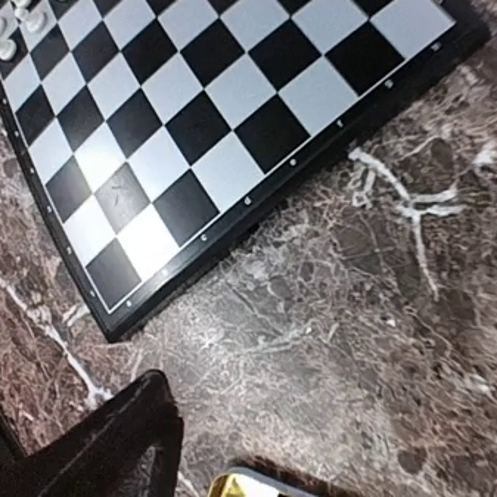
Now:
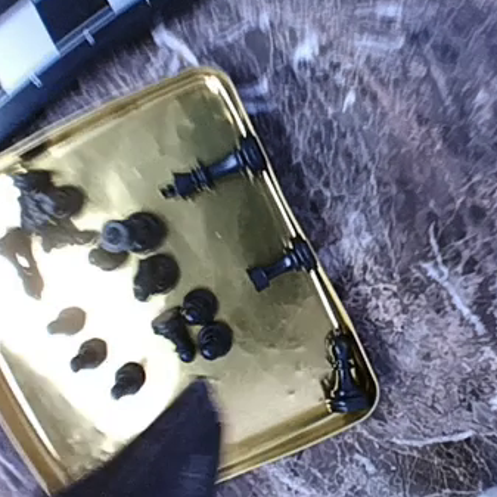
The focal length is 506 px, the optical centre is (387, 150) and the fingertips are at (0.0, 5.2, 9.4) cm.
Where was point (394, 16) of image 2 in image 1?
out of view
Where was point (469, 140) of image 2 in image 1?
out of view
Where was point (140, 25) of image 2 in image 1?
[336, 146]
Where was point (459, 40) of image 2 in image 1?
out of view
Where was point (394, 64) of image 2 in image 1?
out of view
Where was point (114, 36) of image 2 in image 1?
[313, 157]
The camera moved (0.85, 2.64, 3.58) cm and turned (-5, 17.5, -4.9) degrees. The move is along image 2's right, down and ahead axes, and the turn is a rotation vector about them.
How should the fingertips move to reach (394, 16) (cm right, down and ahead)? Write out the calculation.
Same point in image 1: out of view, so can't triangulate
Estimated depth ≈ 24.0 cm
Right of the camera = (x - centre x) · depth / focal length = (394 - 387) · 24.0 / 506 = 0.3 cm
Down from the camera = (y - centre y) · depth / focal length = (16 - 150) · 24.0 / 506 = -6.4 cm
From the fingertips = (right, down, depth) - fingertips = (0.3, -6.4, 24.0) - (0.0, 5.2, 9.4) = (0.3, -11.6, 14.6) cm
Between the fingers? no
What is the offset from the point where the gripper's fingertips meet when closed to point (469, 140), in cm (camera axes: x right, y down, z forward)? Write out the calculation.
Same point in image 1: out of view, so can't triangulate
Estimated depth ≈ 24.1 cm
Right of the camera = (x - centre x) · depth / focal length = (469 - 387) · 24.1 / 506 = 3.9 cm
Down from the camera = (y - centre y) · depth / focal length = (140 - 150) · 24.1 / 506 = -0.5 cm
From the fingertips = (right, down, depth) - fingertips = (3.9, -0.5, 24.1) - (0.0, 5.2, 9.4) = (3.9, -5.7, 14.7) cm
Between the fingers? no
